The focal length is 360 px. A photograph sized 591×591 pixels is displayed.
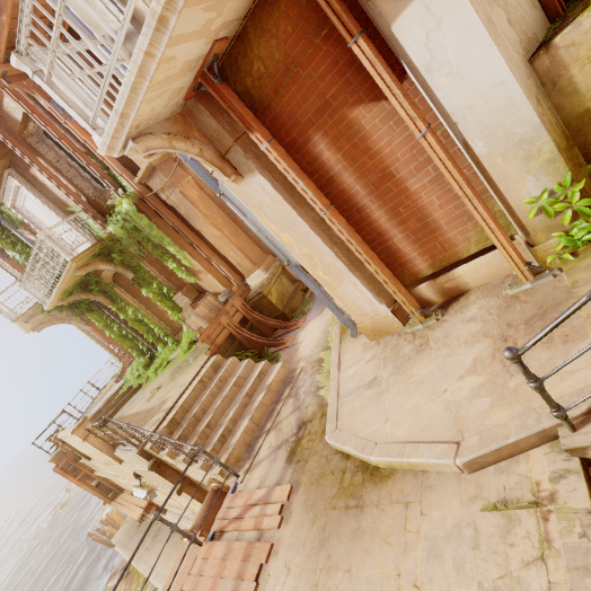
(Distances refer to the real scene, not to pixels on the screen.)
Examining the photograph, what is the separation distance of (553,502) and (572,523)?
0.19 meters

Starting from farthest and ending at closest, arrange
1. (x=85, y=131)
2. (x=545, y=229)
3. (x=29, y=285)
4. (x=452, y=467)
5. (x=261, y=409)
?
(x=29, y=285), (x=85, y=131), (x=261, y=409), (x=545, y=229), (x=452, y=467)

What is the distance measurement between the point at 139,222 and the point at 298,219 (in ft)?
25.3

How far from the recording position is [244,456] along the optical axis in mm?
6724

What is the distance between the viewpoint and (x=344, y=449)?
4.61m

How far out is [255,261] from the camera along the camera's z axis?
36.4 ft

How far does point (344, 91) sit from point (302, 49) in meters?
0.64

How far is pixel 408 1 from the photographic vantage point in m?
3.28

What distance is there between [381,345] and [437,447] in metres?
2.34

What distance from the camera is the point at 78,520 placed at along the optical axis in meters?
39.8

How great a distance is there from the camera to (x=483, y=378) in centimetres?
380

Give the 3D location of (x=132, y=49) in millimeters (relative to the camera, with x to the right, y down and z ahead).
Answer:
(-2022, -3047, 4692)

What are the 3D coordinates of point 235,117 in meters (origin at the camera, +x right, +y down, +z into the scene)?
(-0.72, -2.10, 4.43)

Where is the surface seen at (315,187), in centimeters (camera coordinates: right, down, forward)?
(26, -139, 476)

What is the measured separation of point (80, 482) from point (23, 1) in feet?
58.9

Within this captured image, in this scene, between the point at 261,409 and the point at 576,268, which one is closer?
the point at 576,268

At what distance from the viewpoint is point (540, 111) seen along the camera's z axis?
341 cm

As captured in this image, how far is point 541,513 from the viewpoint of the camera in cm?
266

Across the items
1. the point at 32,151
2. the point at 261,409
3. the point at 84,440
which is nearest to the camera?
the point at 261,409

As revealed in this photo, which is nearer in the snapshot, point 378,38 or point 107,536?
point 378,38

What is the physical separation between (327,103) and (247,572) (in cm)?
587

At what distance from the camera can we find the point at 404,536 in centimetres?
332

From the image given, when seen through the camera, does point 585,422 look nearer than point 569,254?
Yes
